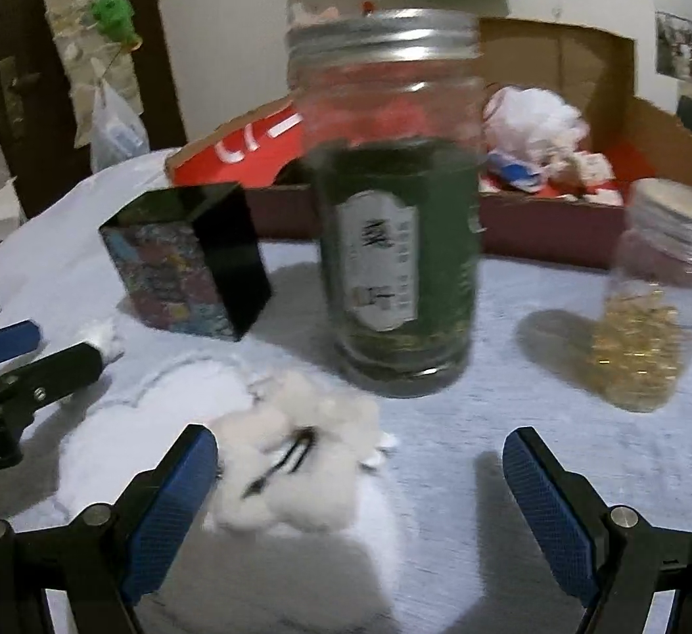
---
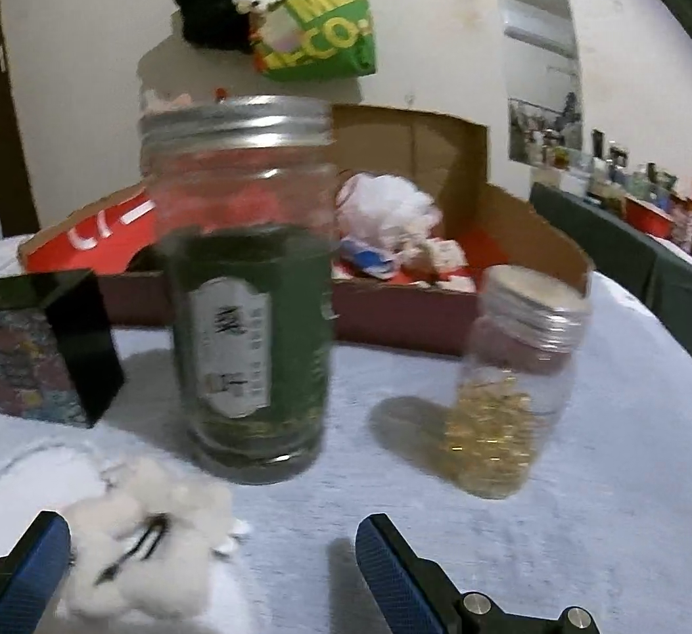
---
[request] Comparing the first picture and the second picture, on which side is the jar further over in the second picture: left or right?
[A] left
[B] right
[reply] A
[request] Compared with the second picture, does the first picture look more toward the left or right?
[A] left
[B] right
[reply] A
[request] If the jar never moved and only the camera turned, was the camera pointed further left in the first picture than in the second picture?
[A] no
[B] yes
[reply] B
